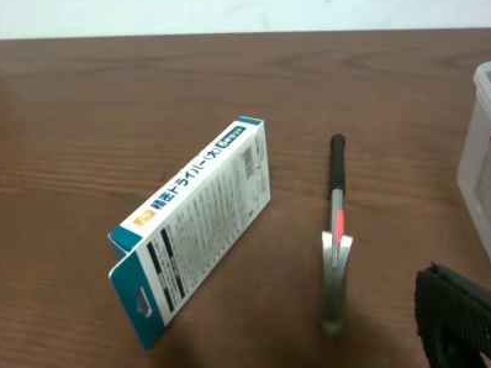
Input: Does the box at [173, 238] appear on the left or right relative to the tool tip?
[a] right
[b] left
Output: b
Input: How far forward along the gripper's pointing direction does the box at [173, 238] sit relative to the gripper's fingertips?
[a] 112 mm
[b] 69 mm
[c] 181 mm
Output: a
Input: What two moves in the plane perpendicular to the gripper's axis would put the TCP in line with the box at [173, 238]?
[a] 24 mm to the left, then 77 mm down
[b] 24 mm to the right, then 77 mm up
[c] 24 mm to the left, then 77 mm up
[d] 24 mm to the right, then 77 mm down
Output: a
